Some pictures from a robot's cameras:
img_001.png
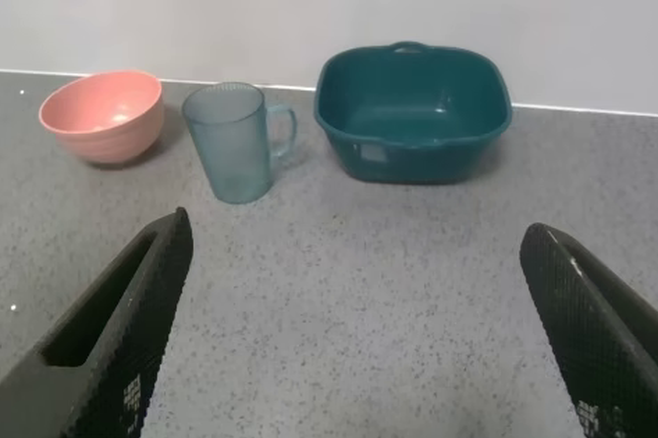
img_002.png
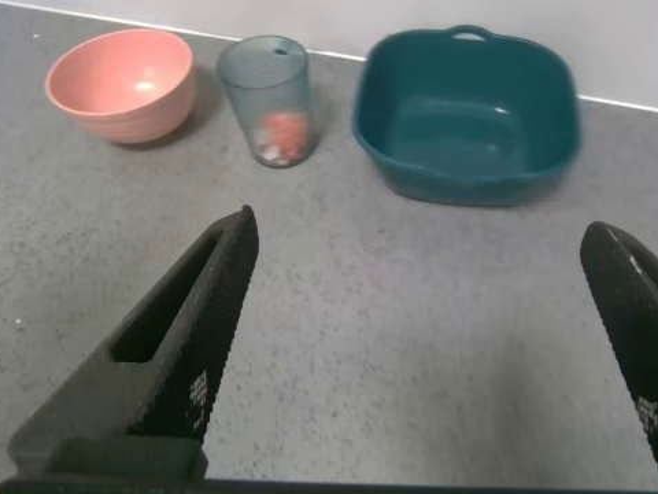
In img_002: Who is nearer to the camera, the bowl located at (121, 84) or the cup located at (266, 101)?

the cup

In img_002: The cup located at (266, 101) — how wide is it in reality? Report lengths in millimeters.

74mm

